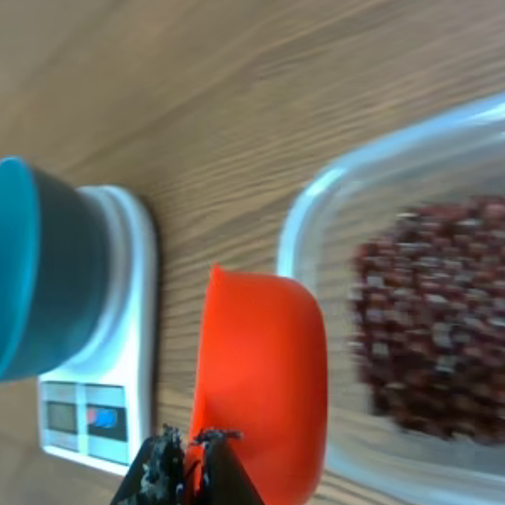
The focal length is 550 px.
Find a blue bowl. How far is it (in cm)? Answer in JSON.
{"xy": [10, 287], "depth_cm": 47.2}
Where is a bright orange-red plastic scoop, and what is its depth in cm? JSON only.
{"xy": [260, 380], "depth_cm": 12.2}
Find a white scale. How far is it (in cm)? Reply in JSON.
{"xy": [96, 388], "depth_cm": 41.2}
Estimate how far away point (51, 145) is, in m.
0.62
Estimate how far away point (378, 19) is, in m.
0.29
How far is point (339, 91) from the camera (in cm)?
30.2
